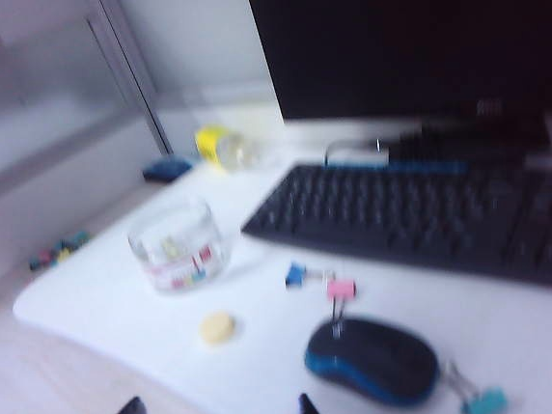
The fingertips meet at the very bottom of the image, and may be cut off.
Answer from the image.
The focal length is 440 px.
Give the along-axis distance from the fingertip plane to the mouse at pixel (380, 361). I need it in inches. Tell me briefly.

It's 5.9 in.

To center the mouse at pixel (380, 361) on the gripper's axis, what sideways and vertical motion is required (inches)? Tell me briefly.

Go 3.4 in right and 6.1 in down.

